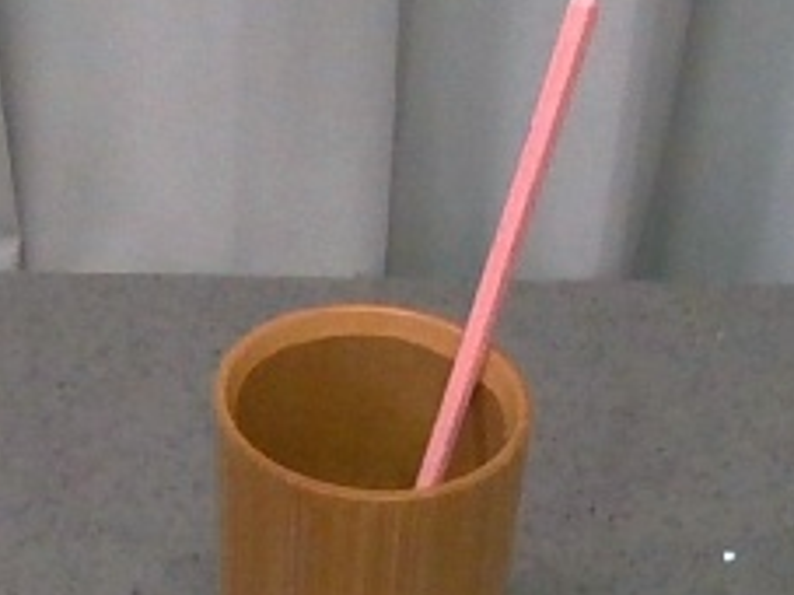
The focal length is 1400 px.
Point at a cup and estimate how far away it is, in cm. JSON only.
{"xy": [365, 579], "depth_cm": 34.5}
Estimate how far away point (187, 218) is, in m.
0.64
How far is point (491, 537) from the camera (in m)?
0.35
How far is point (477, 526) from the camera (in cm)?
34.5
